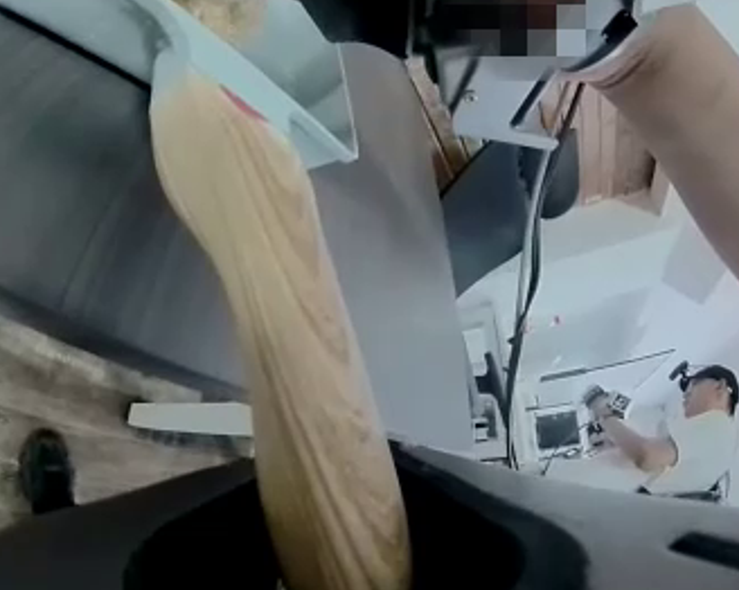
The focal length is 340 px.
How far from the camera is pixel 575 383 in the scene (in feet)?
6.15

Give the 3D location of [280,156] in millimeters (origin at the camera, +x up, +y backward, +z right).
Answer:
(40, -90, -25)

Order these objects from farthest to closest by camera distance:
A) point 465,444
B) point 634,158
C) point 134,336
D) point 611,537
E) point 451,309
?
point 634,158
point 451,309
point 465,444
point 134,336
point 611,537

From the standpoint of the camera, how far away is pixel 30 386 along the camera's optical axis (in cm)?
51.9

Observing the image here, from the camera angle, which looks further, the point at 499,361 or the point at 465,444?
the point at 499,361

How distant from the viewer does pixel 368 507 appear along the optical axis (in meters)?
0.07

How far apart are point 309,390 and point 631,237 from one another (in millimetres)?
1330

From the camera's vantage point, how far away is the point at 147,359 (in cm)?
8.6

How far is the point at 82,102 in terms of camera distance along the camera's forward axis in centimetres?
7.1

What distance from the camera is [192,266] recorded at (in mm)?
101

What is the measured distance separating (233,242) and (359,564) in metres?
0.08

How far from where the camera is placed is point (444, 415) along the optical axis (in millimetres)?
335

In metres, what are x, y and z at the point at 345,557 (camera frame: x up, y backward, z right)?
(-0.060, -0.066, -0.004)

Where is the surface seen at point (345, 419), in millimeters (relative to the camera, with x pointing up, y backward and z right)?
(-29, -76, -5)

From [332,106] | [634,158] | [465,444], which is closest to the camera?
[332,106]

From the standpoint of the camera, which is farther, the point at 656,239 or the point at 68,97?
the point at 656,239

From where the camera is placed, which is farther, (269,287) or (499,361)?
(499,361)

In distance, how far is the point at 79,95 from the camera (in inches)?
2.76

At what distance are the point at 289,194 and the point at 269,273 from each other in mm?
24

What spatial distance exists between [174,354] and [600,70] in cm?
20.1

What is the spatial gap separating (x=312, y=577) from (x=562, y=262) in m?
1.26

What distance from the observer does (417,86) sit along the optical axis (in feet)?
2.47

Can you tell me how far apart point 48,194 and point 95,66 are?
0.165 feet
